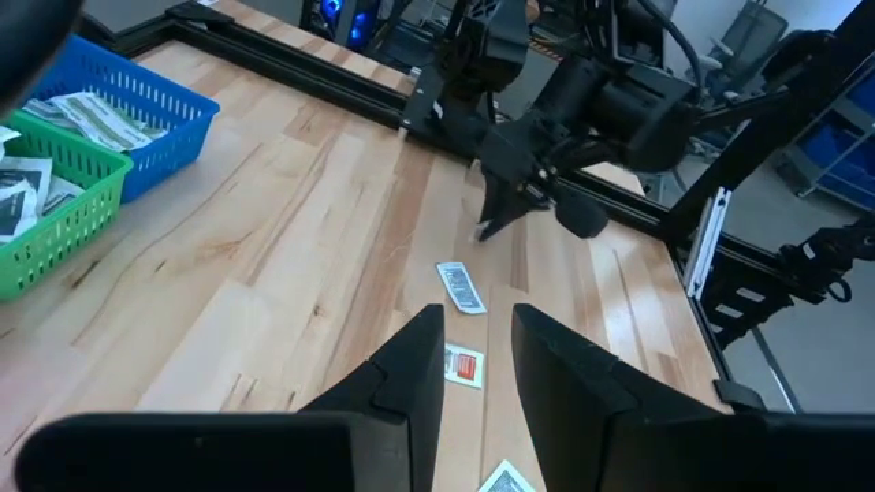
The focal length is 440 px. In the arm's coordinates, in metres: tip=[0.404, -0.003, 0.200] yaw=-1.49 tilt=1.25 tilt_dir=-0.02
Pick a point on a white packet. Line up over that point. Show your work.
White packet: at (34, 171)
Going straight down, the gripper lands: below the image
Gap right in the image ≈ -0.260 m
Gap up in the image ≈ 0.198 m
Image right, in the arm's axes = (cos(yaw), sin(yaw)) = (cos(-1.49), sin(-1.49)) = (0.081, -0.997)
Image up, in the arm's axes = (-sin(yaw), cos(yaw)) = (0.997, 0.081)
Move = gap right × image right + gap up × image up = -0.260 × (0.081, -0.997) + 0.198 × (0.997, 0.081) = (0.176, 0.275) m
New position = tip + move = (0.404, -0.003) + (0.176, 0.275) = (0.580, 0.272) m
Distance to move = √(0.176² + 0.275²) = 0.326 m
Lined up to begin with (within 0.02 m)? 0.326 ≥ 0.02, so no
